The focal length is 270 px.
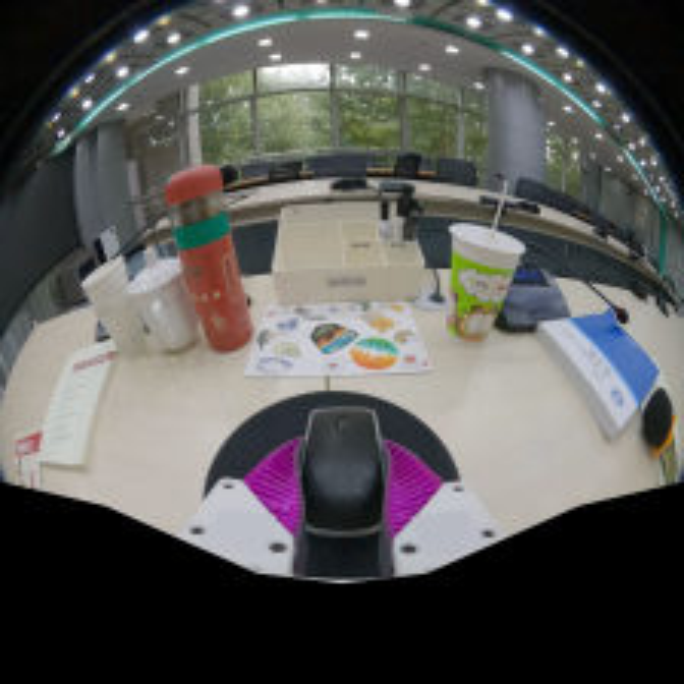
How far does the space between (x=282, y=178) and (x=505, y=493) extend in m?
2.757

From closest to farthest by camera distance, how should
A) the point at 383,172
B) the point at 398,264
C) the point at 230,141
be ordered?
the point at 398,264 < the point at 383,172 < the point at 230,141

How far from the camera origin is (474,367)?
283 mm

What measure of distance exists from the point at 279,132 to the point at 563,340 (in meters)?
5.031

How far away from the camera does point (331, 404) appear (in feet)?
0.811

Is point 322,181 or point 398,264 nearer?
point 398,264

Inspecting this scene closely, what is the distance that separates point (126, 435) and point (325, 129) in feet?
16.581

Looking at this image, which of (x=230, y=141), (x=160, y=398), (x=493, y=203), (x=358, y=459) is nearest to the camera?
(x=358, y=459)

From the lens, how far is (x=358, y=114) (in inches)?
133.87

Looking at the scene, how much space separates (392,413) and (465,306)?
0.484ft

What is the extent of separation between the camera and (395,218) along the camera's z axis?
1.232ft

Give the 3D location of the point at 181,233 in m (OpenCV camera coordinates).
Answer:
(-0.162, -0.109, 0.218)

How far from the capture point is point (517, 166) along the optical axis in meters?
2.429

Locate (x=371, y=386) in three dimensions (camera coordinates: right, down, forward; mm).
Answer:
(29, 46, 269)

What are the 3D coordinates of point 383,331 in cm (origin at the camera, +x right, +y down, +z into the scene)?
(5.2, -1.2, 33.6)

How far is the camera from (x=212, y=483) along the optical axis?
182mm

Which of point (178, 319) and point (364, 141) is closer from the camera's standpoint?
point (178, 319)

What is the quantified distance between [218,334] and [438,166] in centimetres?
308.2

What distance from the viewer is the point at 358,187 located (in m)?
1.253

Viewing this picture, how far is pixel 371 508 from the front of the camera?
0.112m

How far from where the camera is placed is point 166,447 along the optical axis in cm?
20.8

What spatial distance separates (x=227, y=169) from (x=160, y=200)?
516.6 cm

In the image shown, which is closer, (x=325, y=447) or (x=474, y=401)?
(x=325, y=447)
